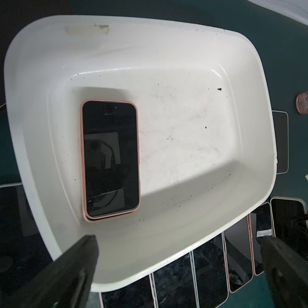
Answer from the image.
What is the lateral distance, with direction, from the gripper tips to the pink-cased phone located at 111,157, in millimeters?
93 mm to the left
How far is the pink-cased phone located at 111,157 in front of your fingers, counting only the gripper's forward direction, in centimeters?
14.2 cm
